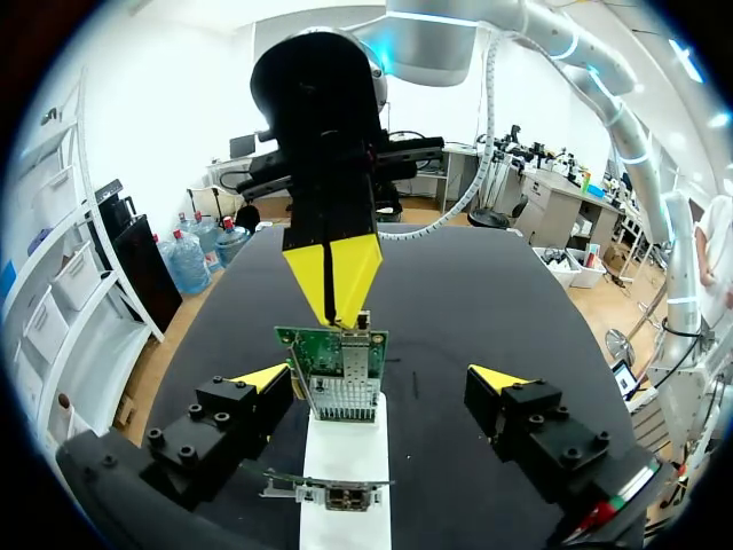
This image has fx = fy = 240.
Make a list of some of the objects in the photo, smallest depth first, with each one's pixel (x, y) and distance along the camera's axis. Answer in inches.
gray desk: [449, 299], 14.6 in
blue water jug: [188, 259], 50.4 in
blue water jug: [228, 244], 51.0 in
gray desk: [554, 204], 55.1 in
blue water jug: [207, 232], 57.3 in
white storage bin: [565, 277], 57.6 in
black office chair: [486, 218], 60.3 in
black computer monitor: [244, 146], 77.7 in
gray desk: [459, 163], 93.3 in

